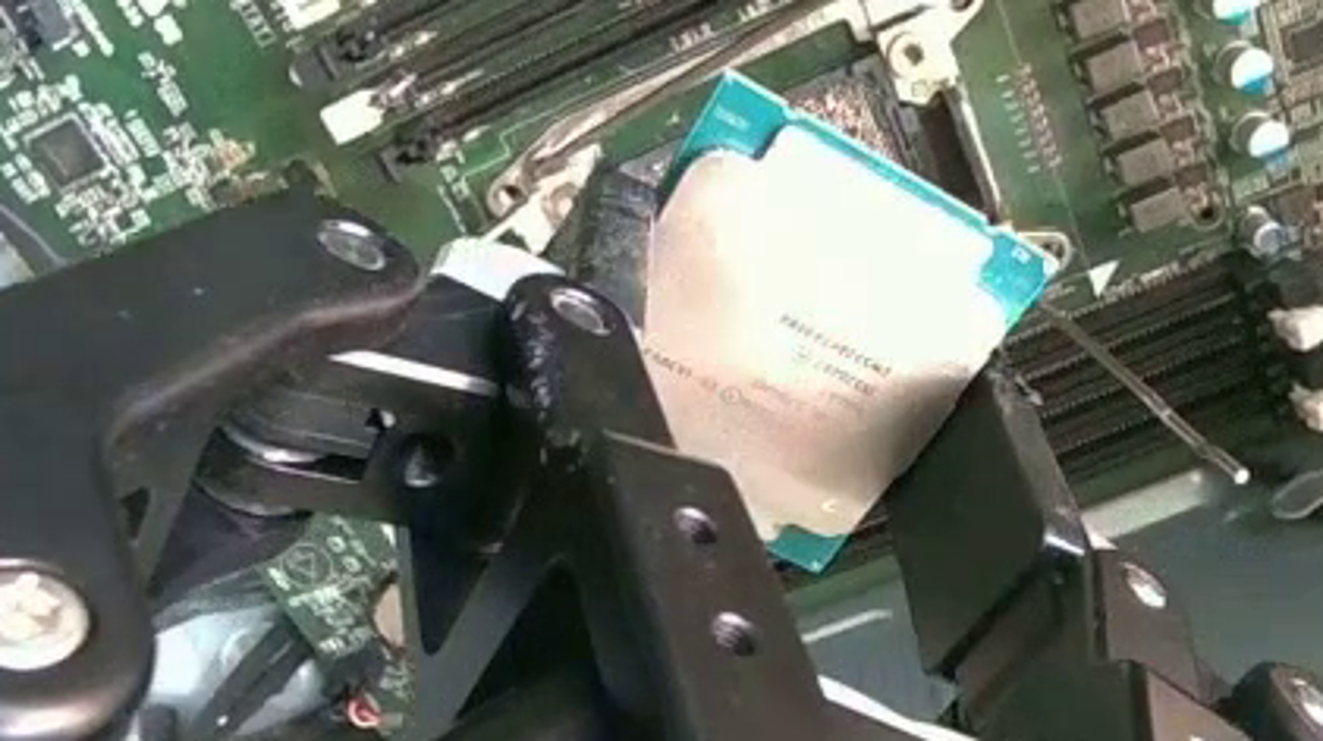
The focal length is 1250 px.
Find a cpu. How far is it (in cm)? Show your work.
Position in the image: (818, 356)
Opposite edges: (648, 252), (943, 418)
Apparent size = √((943 − 648)² + (418 − 252)²) = 338 px
Physical size ≈ 4.1 cm
Depth = focal length × physical size ÷ apparent size = 1250 × 4.1 ÷ 338 = 15.2 cm
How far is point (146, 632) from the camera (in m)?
0.063
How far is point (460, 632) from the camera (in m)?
0.103
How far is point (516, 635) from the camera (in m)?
0.094
